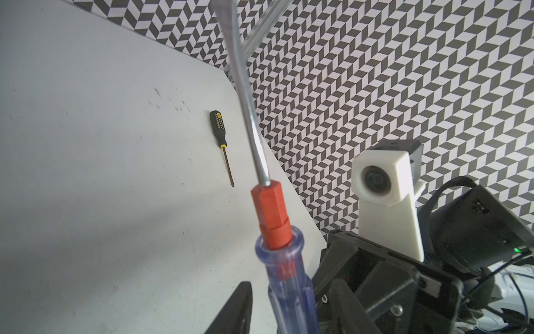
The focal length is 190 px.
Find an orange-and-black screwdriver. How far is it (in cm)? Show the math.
Pixel: (215, 118)
Edges: (214, 110), (232, 186)
Apparent size = sqrt((232 - 214)^2 + (186 - 110)^2) = 78 px
Real size: about 18.7 cm
Depth = focal length * real size / apparent size = 190 * 18.7 / 78 = 45.6 cm
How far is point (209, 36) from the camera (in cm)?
57.4
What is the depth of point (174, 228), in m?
0.286
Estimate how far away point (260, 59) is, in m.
0.690
